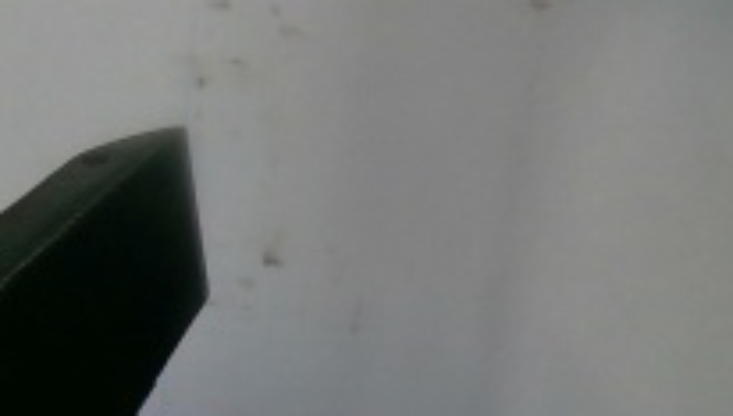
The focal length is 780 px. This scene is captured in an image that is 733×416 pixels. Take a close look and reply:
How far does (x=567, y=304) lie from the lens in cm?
28.8

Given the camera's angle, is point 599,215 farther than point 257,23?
No

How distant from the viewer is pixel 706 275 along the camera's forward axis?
0.276 meters

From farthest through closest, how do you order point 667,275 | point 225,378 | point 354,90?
point 225,378 > point 354,90 > point 667,275

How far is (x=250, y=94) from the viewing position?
0.311 meters

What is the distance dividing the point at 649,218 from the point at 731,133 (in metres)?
0.044

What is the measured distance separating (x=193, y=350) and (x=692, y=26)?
9.06 inches

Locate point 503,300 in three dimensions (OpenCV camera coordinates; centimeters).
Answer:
(5.3, 3.5, 29.4)

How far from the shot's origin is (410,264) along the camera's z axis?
0.301 metres

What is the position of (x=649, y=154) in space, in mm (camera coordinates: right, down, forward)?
(105, -20, 277)

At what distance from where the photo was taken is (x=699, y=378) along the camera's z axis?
279mm

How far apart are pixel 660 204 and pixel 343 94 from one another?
12.8 cm

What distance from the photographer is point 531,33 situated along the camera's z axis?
28.4 centimetres

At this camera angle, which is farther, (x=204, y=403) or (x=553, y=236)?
(x=204, y=403)

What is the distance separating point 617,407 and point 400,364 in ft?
0.274

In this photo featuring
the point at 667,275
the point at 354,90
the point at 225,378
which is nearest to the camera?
the point at 667,275

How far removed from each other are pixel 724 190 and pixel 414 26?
0.433 feet

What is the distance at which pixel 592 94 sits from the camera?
0.280 meters

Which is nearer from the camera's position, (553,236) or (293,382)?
(553,236)

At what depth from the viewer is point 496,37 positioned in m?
0.287

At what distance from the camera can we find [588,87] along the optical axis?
28.0 cm

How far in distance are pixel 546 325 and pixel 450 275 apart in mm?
41

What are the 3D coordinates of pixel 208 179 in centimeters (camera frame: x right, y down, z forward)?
(-6.2, -1.2, 31.8)
